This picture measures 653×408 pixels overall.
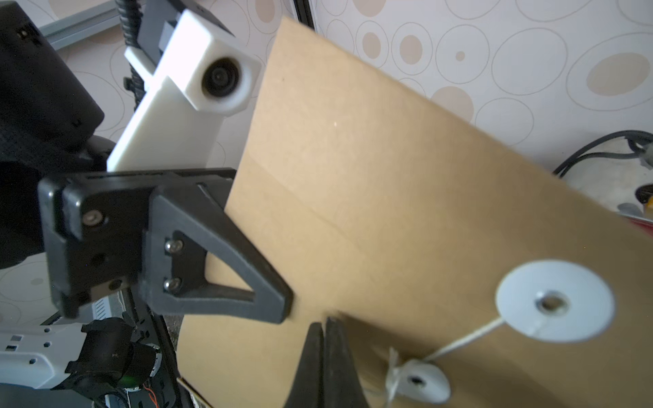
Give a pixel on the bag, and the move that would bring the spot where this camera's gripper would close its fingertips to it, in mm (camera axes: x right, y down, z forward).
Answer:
(388,176), offset (20, -58, -23)

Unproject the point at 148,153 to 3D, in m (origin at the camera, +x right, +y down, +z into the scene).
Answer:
(-0.090, -0.023, 0.116)

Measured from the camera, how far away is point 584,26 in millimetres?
325

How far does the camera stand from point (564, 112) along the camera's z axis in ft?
1.302

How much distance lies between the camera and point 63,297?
4.12 inches

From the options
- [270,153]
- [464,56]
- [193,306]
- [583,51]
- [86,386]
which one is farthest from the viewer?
[464,56]

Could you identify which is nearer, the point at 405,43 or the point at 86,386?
the point at 86,386

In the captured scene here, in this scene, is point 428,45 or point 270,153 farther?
point 428,45

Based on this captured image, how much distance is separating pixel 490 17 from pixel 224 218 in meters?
0.529

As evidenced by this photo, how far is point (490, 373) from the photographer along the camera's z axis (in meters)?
0.077

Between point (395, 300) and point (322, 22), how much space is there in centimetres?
76.0

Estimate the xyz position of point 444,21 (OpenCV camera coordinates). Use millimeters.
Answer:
(230, -327, 443)

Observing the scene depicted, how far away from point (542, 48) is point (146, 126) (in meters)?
0.547

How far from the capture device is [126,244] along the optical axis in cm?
11.2

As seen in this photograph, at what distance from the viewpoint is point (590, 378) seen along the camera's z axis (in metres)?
0.065

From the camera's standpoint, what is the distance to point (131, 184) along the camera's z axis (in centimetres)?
10.3

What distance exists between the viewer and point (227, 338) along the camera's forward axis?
140 mm

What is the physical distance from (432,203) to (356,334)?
62 mm

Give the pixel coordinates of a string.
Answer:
(466, 338)
